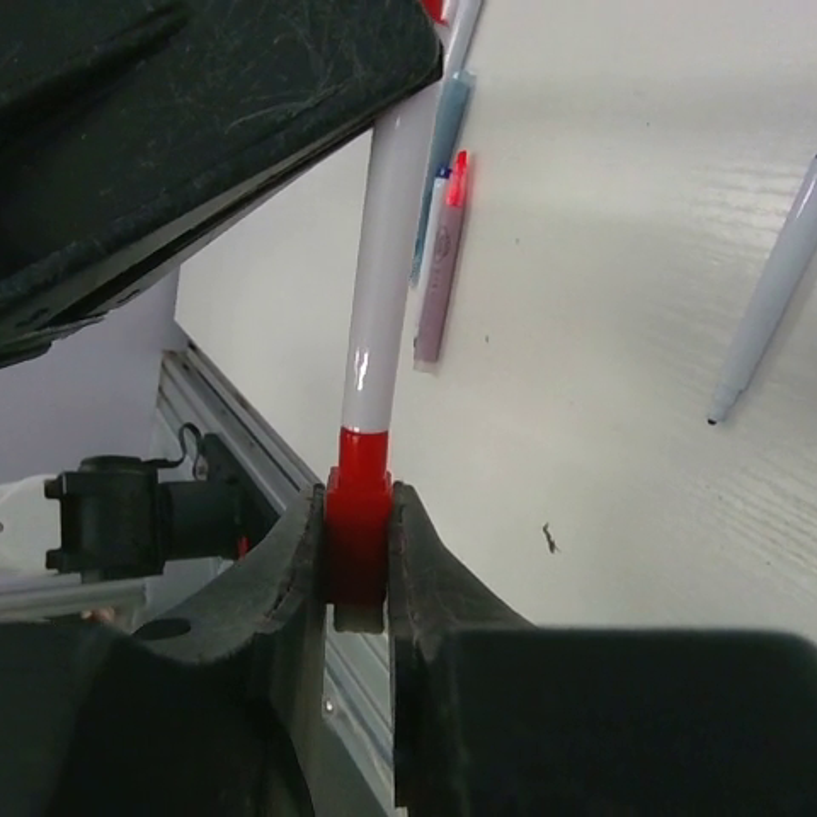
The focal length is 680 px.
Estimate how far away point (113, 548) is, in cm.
45.9
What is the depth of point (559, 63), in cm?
26.8
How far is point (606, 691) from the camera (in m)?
0.03
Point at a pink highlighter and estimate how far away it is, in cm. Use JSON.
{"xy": [451, 222], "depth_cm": 31.9}
